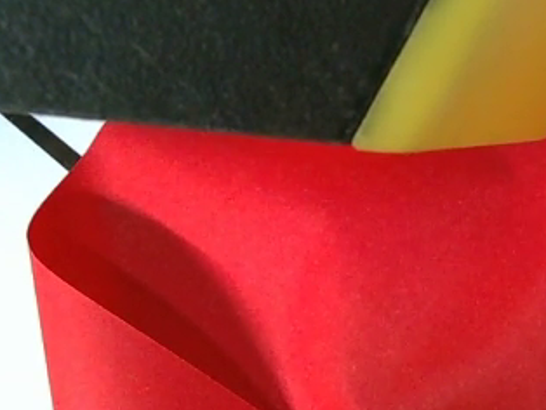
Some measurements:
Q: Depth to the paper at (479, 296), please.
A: approximately 9.0 centimetres
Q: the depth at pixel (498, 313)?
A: approximately 8.8 centimetres
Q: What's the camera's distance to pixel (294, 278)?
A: approximately 10.5 centimetres
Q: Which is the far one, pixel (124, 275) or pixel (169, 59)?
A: pixel (124, 275)
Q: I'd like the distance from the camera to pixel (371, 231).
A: approximately 9.9 centimetres
